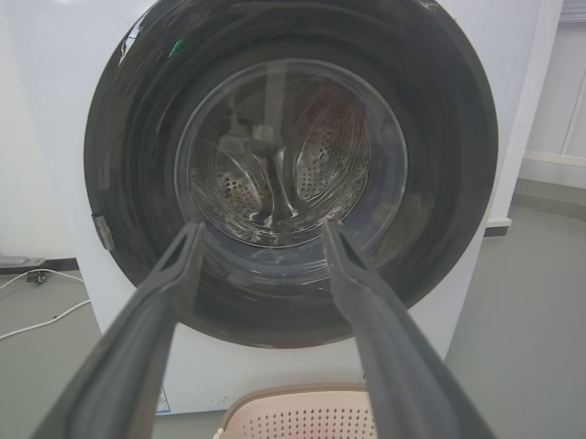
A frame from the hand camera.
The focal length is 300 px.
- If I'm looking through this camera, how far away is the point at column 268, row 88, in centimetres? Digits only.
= 35.5
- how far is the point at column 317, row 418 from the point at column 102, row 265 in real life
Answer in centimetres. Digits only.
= 42.9
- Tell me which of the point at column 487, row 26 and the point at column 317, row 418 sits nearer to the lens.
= point at column 487, row 26
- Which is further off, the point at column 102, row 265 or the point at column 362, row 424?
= point at column 362, row 424
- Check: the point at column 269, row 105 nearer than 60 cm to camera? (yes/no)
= Yes.
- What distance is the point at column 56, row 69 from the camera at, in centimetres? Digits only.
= 29.8
